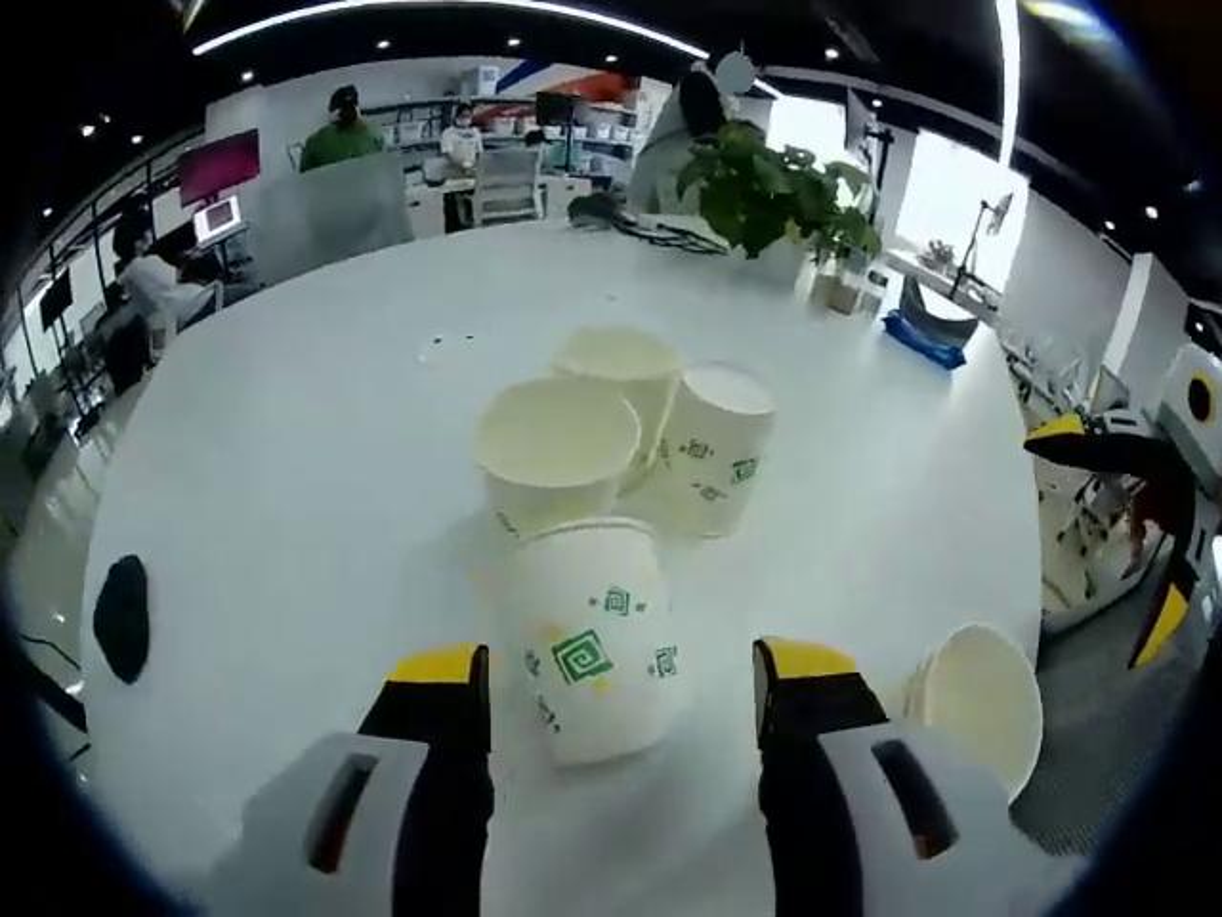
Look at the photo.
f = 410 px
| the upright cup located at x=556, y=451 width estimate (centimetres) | 7 |
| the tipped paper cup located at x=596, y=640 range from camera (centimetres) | 12 |
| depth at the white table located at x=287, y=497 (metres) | 0.21 |
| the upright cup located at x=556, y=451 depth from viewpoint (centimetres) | 15 |
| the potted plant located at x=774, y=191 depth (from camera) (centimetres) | 49 |
